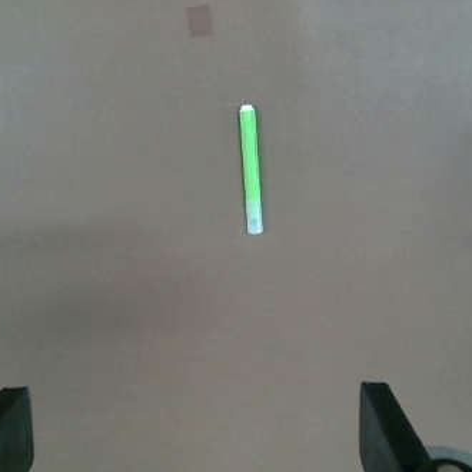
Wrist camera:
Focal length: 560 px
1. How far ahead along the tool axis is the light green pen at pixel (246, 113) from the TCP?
40.8 cm.
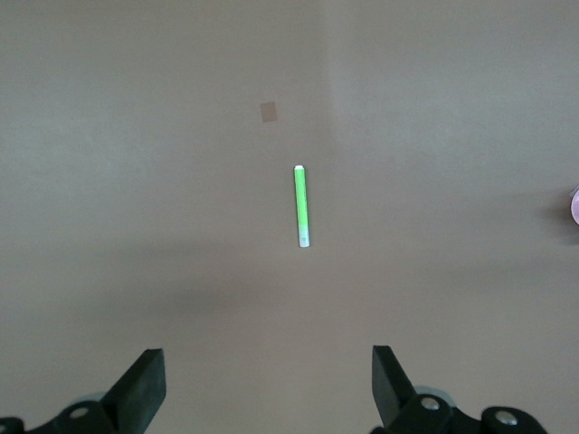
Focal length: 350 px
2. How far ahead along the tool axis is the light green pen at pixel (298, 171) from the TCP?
40.8 cm.
